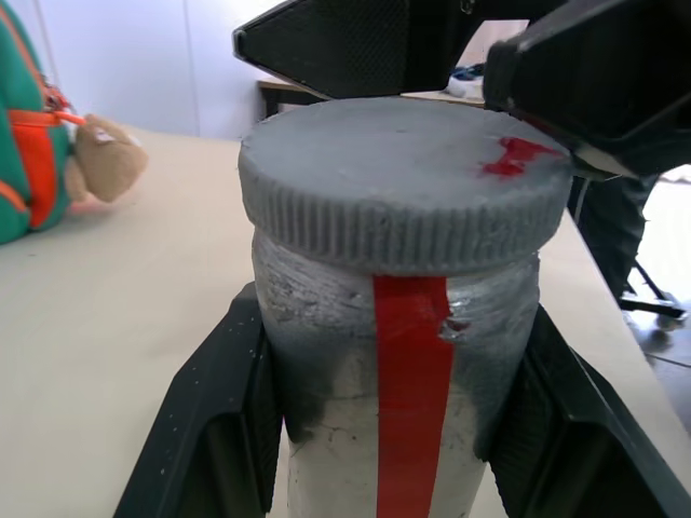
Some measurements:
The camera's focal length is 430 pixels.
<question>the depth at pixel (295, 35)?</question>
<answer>About 110mm.</answer>
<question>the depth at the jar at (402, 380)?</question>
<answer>About 59mm.</answer>
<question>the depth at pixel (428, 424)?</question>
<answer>About 63mm.</answer>
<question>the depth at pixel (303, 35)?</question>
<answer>About 110mm.</answer>
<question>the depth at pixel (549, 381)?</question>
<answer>About 62mm.</answer>
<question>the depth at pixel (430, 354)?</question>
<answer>About 57mm.</answer>
